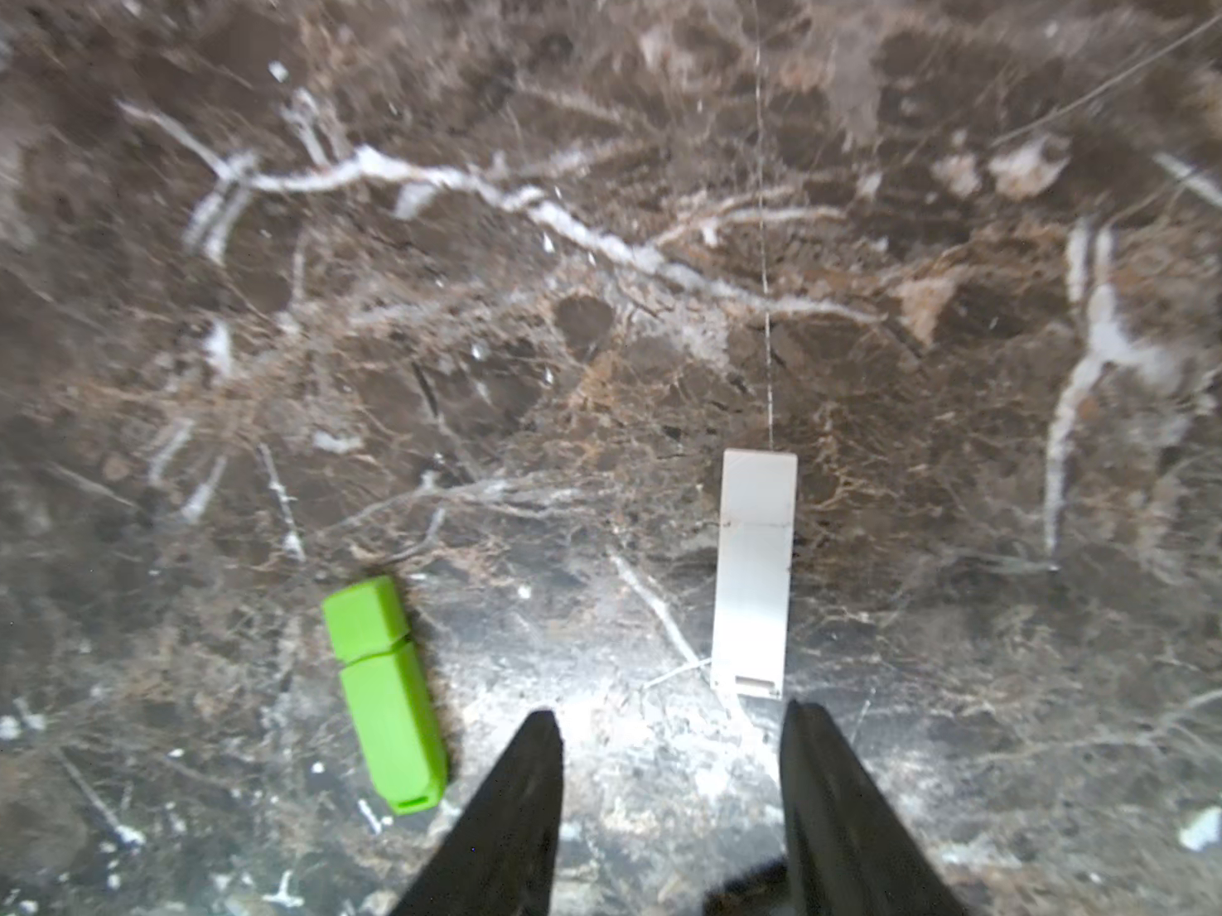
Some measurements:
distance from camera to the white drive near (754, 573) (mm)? 135 mm or so.
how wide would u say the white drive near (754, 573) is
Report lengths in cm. I'd estimate 1.8 cm.
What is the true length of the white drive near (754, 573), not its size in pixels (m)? close to 0.056 m
